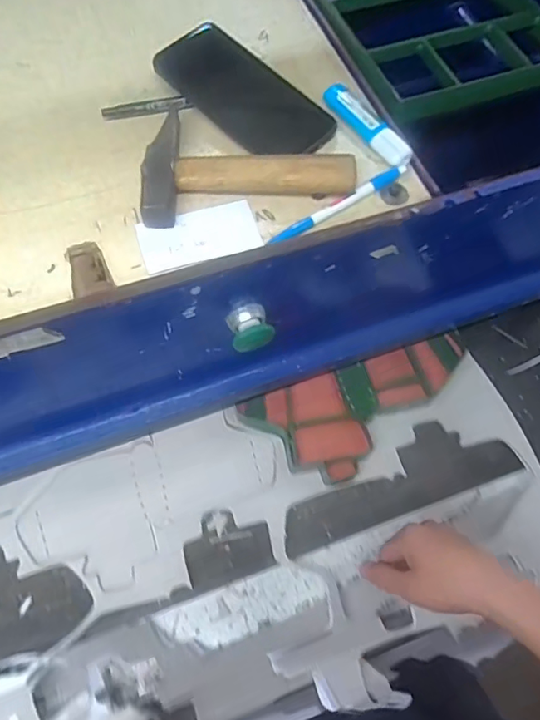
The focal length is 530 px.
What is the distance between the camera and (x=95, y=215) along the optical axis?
420mm

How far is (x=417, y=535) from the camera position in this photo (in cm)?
50.2

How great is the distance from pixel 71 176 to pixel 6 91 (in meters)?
0.118

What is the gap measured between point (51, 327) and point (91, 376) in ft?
0.339

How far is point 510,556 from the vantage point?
60.5 centimetres

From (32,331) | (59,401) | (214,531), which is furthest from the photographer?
(214,531)

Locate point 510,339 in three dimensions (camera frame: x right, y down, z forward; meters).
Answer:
(0.332, -0.028, 0.730)

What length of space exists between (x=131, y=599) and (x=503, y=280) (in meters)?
0.541

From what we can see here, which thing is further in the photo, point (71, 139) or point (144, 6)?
point (144, 6)

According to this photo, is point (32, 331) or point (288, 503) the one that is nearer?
point (32, 331)

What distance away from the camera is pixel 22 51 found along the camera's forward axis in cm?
49.2

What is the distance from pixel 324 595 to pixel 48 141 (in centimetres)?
53.9

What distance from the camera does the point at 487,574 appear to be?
0.457 meters

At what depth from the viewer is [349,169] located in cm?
41.3

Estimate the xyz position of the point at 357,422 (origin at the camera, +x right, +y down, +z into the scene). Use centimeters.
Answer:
(10.6, 7.6, 64.2)

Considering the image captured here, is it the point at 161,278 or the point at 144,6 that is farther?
the point at 144,6

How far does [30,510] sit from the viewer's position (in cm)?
60.1

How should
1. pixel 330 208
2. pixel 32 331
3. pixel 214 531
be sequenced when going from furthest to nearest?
pixel 214 531, pixel 330 208, pixel 32 331

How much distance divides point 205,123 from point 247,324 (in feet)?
0.599

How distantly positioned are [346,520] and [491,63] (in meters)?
0.519

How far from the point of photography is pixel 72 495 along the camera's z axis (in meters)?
0.612

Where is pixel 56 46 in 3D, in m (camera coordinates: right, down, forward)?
(-0.200, -0.294, 0.497)

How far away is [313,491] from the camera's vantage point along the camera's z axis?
2.034ft
